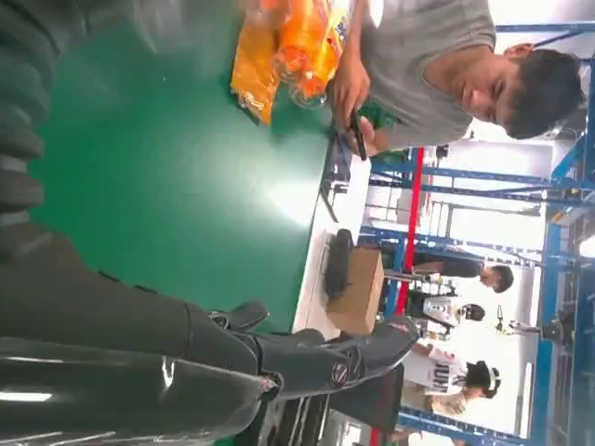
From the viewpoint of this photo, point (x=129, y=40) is fourteen inches away.
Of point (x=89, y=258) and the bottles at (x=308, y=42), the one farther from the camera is the bottles at (x=308, y=42).
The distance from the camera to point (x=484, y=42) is thirty-five inches.
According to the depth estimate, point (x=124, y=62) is fourteen inches from the camera.
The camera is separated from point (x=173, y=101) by seventeen inches.
